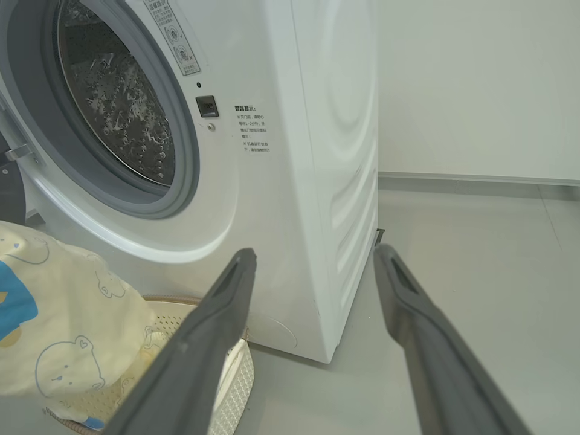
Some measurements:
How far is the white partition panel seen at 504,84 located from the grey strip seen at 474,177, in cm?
27.9cm

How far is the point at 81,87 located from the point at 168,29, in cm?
34.4cm

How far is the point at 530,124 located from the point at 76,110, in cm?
105.9cm

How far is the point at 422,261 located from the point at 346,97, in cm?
49.6cm

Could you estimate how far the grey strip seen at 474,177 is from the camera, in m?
0.887m

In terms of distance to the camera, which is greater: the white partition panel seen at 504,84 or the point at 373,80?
The white partition panel seen at 504,84

